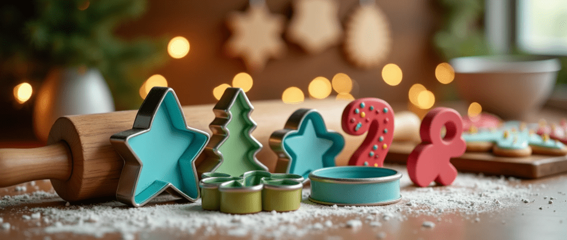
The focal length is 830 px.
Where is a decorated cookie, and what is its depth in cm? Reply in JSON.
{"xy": [372, 124], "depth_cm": 66.9}
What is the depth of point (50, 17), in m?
0.86
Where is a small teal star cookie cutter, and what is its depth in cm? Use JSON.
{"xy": [159, 151], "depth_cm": 60.6}
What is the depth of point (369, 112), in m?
0.66
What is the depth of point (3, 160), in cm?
57.0
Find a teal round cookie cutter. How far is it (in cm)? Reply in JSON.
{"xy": [355, 186], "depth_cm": 59.3}
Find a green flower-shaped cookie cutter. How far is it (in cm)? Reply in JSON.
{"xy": [251, 192], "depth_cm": 57.1}
